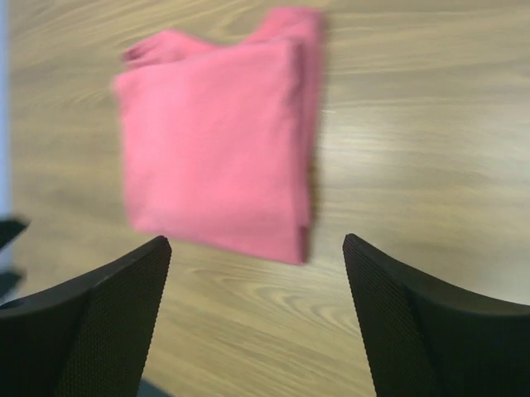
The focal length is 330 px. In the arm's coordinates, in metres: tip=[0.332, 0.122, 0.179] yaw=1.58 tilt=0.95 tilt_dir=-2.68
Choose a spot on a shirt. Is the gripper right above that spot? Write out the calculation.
Shirt: pixel (219, 149)
Spot straight below the gripper: (358, 214)
Error right in the image ≈ -0.127 m
Error up in the image ≈ 0.062 m
Image right, in the arm's axes = (cos(yaw), sin(yaw)) = (cos(1.58), sin(1.58)) = (-0.009, 1.000)
Image up, in the arm's axes = (-sin(yaw), cos(yaw)) = (-1.000, -0.009)
Move = error right · image right + error up · image up = -0.127 · (-0.009, 1.000) + 0.062 · (-1.000, -0.009) = (-0.061, -0.128) m
Target = tip + move = (0.332, 0.122) + (-0.061, -0.128) = (0.271, -0.006) m
Length of the move = √((-0.061)² + (-0.128)²) = 0.142 m
Lined up (within 0.02 m)? 0.142 ≥ 0.02, so no
